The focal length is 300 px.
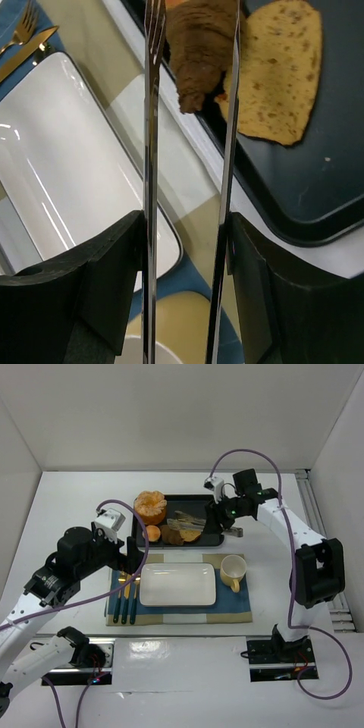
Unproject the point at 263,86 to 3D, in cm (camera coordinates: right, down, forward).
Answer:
(6.6, -7.8, 23.8)

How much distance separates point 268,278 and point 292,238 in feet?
0.624

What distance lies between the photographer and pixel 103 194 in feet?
0.999

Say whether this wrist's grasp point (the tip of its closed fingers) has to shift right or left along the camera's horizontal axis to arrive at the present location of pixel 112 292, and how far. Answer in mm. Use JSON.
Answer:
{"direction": "left", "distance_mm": 25}

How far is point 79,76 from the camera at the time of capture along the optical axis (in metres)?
0.292

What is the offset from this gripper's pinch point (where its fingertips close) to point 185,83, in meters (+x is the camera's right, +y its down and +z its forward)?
(0.002, -0.096, 0.084)

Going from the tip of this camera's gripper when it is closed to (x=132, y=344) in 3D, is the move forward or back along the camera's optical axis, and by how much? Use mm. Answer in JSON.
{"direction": "forward", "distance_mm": 68}

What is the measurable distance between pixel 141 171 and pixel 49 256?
146mm

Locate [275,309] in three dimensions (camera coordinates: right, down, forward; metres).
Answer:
(0.019, 0.027, 0.061)

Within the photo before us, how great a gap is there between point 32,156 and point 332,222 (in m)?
0.310

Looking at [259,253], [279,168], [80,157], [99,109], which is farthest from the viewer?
[80,157]

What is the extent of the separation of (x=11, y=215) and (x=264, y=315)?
372 millimetres

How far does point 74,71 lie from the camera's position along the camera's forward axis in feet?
0.966

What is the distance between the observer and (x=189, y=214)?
0.930ft

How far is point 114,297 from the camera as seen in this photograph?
0.336ft

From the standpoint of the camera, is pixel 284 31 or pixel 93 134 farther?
pixel 93 134

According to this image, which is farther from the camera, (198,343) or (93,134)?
(93,134)

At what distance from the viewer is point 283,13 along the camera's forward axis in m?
0.229

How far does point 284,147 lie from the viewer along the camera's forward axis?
257 millimetres

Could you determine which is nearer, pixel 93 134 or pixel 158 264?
pixel 158 264

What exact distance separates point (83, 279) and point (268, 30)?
235 millimetres

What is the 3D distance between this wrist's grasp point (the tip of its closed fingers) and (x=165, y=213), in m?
0.127

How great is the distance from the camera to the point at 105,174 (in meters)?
0.300

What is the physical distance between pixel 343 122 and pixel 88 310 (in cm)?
24.0

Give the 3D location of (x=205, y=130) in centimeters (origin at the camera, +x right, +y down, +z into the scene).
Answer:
(2.1, -4.6, 26.6)

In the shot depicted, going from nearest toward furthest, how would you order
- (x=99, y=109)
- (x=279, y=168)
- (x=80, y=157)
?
(x=279, y=168) < (x=99, y=109) < (x=80, y=157)

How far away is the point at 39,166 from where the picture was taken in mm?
331
